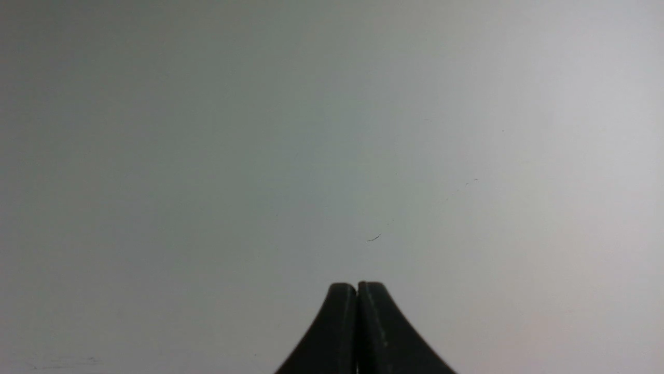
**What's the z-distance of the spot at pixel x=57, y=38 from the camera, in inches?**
approx. 20 inches

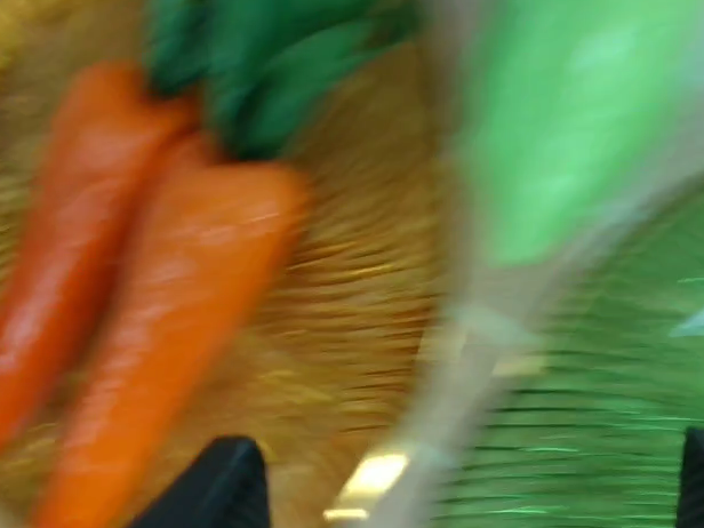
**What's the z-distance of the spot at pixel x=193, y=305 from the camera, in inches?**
approx. 10 inches

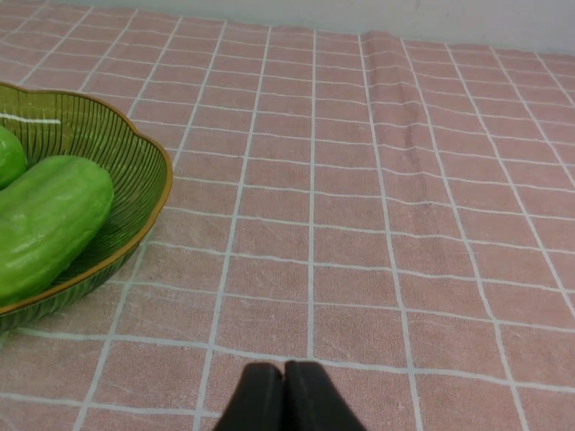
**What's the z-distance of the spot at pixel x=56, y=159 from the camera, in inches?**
approx. 15 inches

